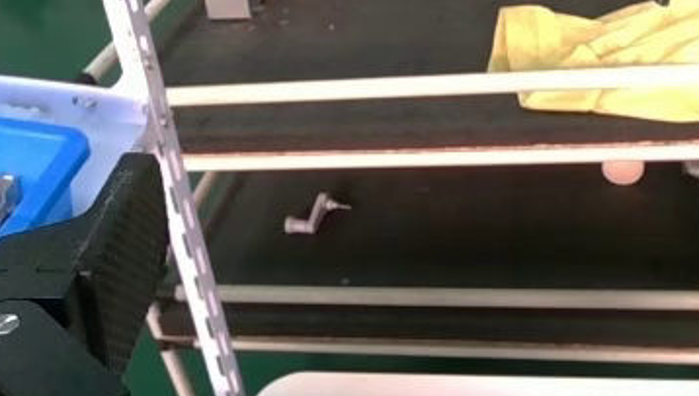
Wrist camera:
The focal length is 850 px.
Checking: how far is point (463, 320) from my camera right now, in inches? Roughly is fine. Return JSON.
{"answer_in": 55}
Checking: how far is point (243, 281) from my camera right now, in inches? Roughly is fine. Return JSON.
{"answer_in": 58}
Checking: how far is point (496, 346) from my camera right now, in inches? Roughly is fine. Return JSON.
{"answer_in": 53}
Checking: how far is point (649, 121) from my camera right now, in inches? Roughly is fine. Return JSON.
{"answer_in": 45}
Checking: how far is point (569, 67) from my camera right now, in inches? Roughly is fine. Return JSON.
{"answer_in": 45}
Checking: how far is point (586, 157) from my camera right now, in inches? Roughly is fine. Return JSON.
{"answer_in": 44}
